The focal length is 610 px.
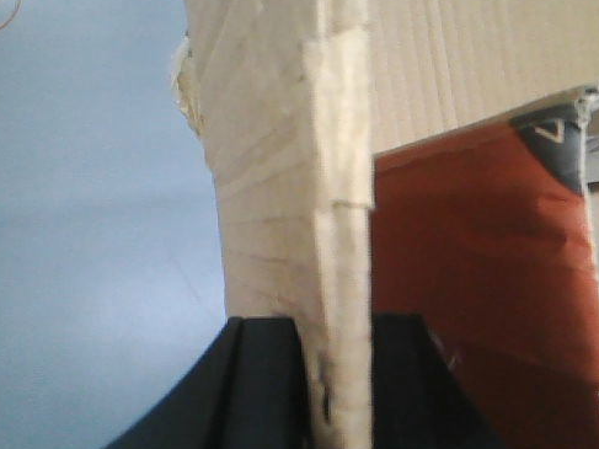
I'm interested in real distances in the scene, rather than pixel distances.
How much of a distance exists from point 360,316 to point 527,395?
0.342 feet

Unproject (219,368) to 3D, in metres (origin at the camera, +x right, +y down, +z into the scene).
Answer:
(-0.012, 0.021, 0.091)

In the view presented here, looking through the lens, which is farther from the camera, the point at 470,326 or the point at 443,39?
the point at 443,39

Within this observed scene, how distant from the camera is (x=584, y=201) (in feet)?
0.447

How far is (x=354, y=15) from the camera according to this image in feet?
0.274

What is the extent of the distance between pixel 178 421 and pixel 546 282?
101mm

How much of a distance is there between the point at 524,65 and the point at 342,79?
0.808 feet

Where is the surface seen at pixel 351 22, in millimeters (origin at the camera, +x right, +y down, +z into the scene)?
(7, -28, 84)

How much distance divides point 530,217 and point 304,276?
7.5 centimetres

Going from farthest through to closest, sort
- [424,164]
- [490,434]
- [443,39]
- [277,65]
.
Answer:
1. [443,39]
2. [424,164]
3. [277,65]
4. [490,434]

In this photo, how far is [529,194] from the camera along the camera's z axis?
14.6 cm

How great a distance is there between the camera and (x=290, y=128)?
0.100 meters

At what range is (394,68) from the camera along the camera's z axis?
0.922 feet

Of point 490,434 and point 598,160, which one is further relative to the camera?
point 598,160

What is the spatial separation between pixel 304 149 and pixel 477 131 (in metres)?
0.079

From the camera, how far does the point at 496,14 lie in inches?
11.65

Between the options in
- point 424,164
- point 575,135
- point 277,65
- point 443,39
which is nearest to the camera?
point 277,65

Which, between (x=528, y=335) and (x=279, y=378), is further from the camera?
(x=528, y=335)

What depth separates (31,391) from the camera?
1064 millimetres

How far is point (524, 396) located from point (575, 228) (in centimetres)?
5.6

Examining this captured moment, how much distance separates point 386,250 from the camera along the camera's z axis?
0.230 metres

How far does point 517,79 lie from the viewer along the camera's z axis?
29.8cm

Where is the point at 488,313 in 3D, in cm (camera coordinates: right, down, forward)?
(5.3, 2.5, 17.2)
